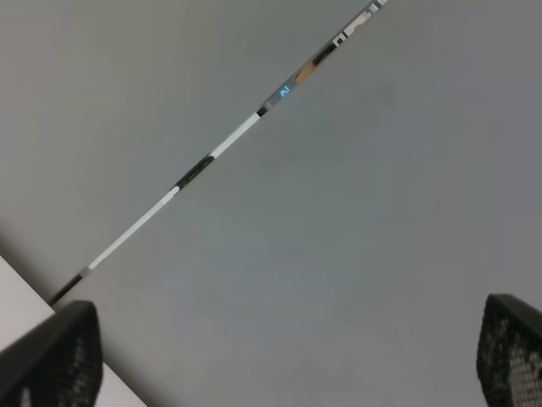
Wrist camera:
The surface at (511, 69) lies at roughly thirty-three centimetres from the camera.
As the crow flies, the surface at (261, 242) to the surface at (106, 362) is twenty centimetres.
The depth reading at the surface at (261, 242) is forty centimetres.
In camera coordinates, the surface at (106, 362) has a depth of forty-eight centimetres.
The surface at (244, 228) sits thirty-nine centimetres from the camera.
